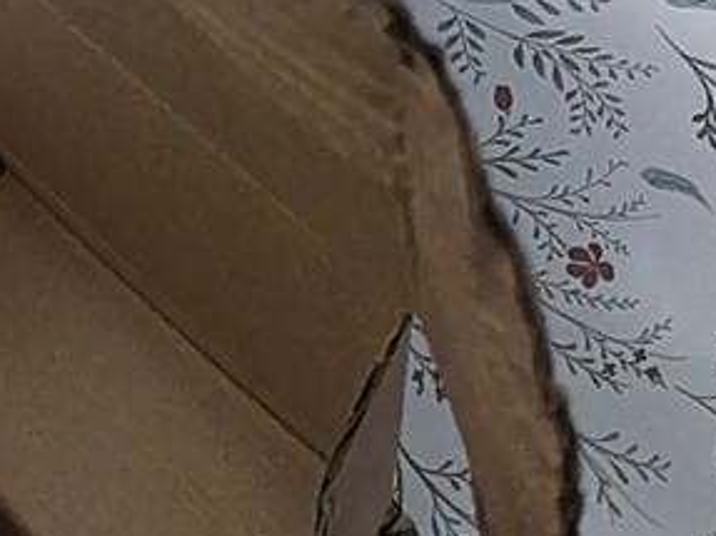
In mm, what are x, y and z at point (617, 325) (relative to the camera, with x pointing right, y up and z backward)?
(76, -18, -242)

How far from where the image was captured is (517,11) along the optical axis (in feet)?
0.923

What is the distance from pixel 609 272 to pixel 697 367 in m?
0.039

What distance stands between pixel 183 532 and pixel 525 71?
0.179m

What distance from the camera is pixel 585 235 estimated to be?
0.252 meters

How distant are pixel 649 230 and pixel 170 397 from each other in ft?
0.494

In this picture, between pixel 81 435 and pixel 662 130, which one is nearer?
pixel 81 435

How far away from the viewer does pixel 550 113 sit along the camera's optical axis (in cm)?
26.7

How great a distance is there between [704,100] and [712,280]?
0.062m

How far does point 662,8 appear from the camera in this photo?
10.90 inches

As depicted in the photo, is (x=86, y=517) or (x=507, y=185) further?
(x=507, y=185)

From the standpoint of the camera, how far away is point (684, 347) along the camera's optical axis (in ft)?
0.778

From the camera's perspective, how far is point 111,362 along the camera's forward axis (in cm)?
24.7

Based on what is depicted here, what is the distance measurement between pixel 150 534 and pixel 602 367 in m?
0.136

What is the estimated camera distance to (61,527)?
0.761ft

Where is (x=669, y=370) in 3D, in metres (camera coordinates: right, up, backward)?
(0.090, -0.031, -0.235)

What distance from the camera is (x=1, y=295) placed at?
257mm

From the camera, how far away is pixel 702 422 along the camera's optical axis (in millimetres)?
229

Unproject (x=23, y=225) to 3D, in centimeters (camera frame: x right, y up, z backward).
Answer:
(-10.9, 1.2, -26.3)

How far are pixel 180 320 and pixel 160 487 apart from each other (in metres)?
0.049
